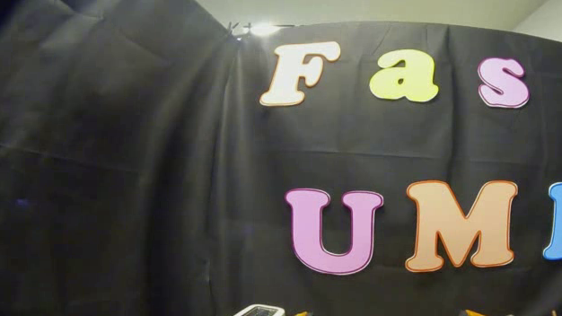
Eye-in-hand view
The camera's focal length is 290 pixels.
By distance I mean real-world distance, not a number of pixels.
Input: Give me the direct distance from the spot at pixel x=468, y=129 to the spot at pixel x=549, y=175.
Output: 12.6 inches or so.
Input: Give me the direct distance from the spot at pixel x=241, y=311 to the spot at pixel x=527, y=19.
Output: 125.0 inches or so.
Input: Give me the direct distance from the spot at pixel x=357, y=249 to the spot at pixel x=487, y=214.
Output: 15.7 inches or so.
